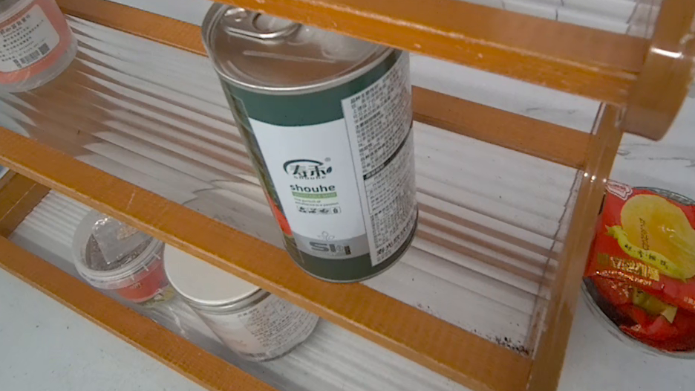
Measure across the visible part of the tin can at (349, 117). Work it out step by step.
Real size ≈ 6.5 cm
Edge pixels: (252, 157), (411, 93)
Size in the image = √((411 - 252)² + (157 - 93)²) = 171 px
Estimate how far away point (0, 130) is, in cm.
33.4
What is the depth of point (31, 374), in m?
0.40
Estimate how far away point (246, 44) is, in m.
0.18
